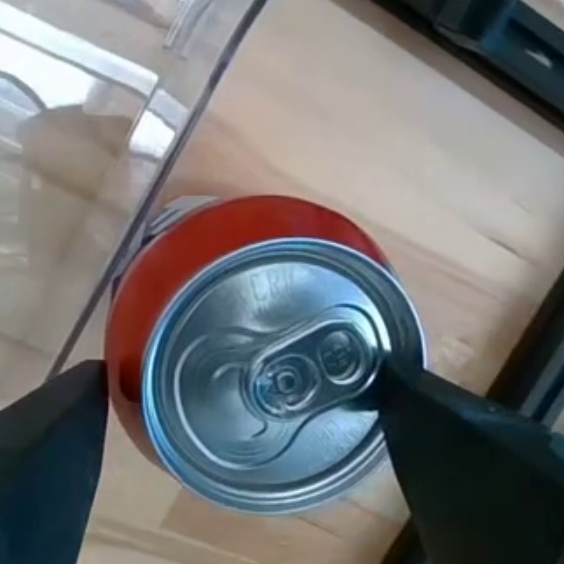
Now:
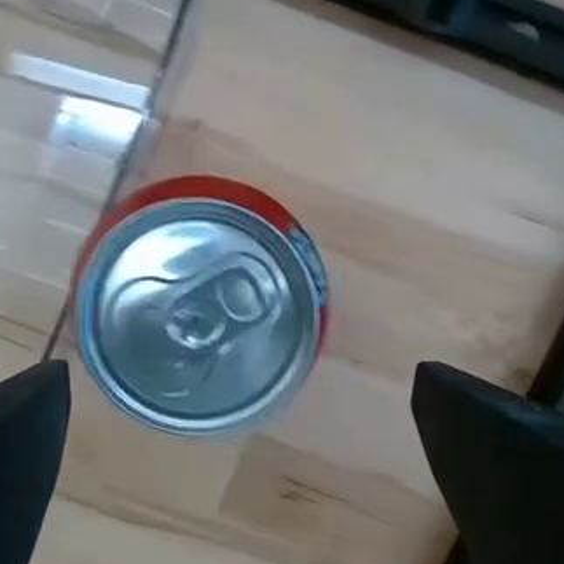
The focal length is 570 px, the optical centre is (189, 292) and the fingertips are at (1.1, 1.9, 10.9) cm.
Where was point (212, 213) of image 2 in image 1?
[318, 255]
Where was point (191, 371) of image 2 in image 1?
[271, 439]
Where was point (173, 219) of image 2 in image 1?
[270, 257]
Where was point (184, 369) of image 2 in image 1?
[264, 437]
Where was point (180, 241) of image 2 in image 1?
[278, 287]
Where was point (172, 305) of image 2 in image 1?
[260, 363]
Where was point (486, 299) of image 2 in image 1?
[454, 322]
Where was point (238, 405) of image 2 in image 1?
[311, 477]
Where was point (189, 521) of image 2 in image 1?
[127, 533]
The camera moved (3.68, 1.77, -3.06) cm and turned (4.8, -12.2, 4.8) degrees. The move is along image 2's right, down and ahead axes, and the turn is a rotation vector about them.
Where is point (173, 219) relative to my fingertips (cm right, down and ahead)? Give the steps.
Same point in image 1: (270, 257)
Lens distortion: small
Without the rotation = (270, 257) rotated by (-4.8, 12.2, -4.8) degrees = (398, 292)
Disparity in x = 398 - 173 = 225 px
Pixels from centre = 398 - 189 = 209 px
Depth = (focal length * move right - pixels from centre * move ahead) / disparity = (570 * 3.68 - 209 * (-3.06)) / 225 = (2097.6 - (-639.54)) / 225 = 2737.14 / 225 = 12.2 cm
Right of the camera = (x - centre x) * depth / focal length = (173 - 189) * 12.2 / 570 = -0.3 cm
Down from the camera = (y - centre y) * depth / focal length = (219 - 292) * 12.2 / 570 = -1.6 cm
Offset = (right, down, depth) - fingertips = (-0.3, -1.6, 12.2) - (1.1, 1.9, 10.9) = (-1.4, -3.5, 1.3) cm
If I closed now, would that point be between the fingertips? no
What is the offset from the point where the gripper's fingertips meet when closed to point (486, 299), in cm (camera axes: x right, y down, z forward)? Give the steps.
Same point in image 1: (454, 322)
Lens distortion: small
Without the rotation = (454, 322) rotated by (-4.8, 12.2, -4.8) degrees = (627, 347)
Disparity in x = 627 - 486 = 141 px
Pixels from centre = 627 - 189 = 438 px
Depth = (focal length * move right - pixels from centre * move ahead) / disparity = (570 * 3.68 - 438 * (-3.06)) / 141 = (2097.6 - (-1340.28)) / 141 = 3437.88 / 141 = 24.4 cm
Right of the camera = (x - centre x) * depth / focal length = (486 - 189) * 24.4 / 570 = 12.7 cm
Down from the camera = (y - centre y) * depth / focal length = (299 - 292) * 24.4 / 570 = 0.3 cm
Offset = (right, down, depth) - fingertips = (12.7, 0.3, 24.4) - (1.1, 1.9, 10.9) = (11.6, -1.6, 13.5) cm
If I closed now, would that point be between the fingertips? no
